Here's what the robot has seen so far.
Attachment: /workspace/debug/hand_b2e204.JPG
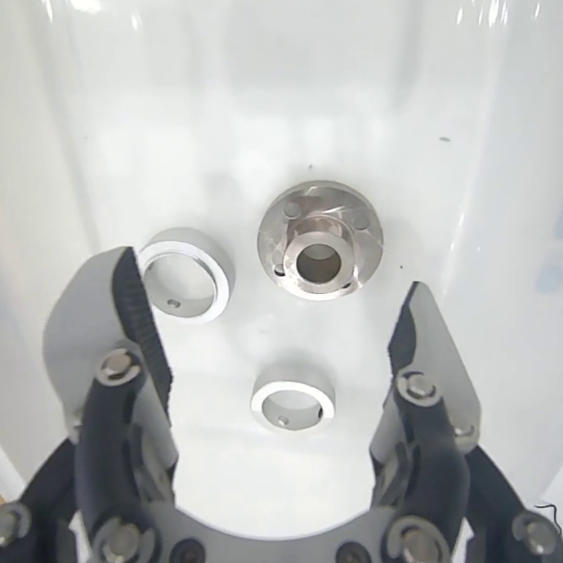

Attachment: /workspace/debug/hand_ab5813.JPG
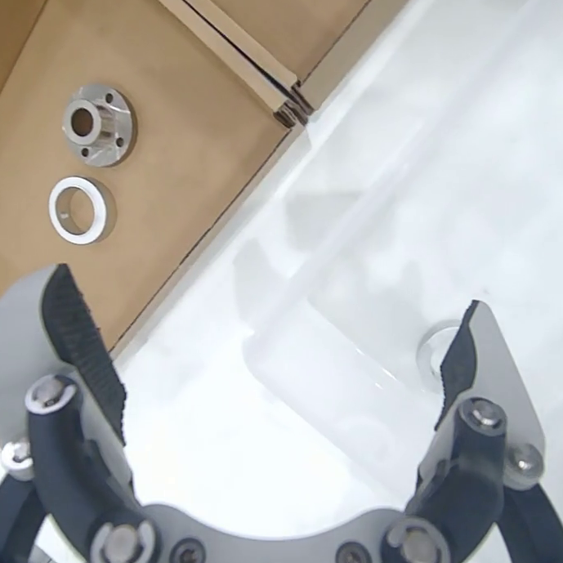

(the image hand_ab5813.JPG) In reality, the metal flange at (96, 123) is 4.8 cm wide.
